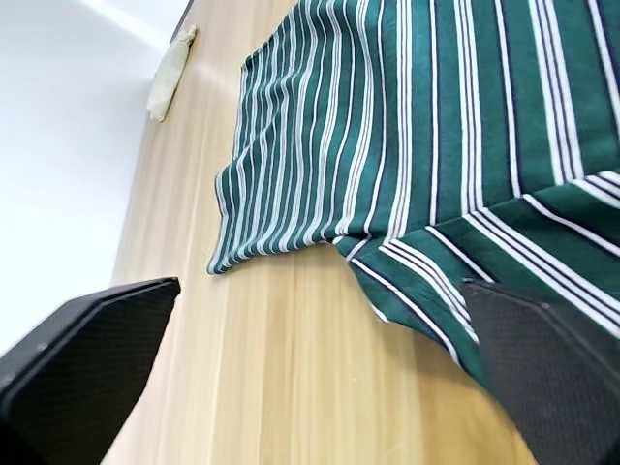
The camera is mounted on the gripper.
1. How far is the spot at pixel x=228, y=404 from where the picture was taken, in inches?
10.1 inches
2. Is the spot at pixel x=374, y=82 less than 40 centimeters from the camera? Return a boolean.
True
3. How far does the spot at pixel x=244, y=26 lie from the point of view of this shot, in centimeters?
45.9 centimeters
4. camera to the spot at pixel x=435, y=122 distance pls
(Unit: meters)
0.165 meters
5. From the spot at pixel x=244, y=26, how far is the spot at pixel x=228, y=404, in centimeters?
52.7 centimeters
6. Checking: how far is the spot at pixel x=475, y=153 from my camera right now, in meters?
0.149 meters
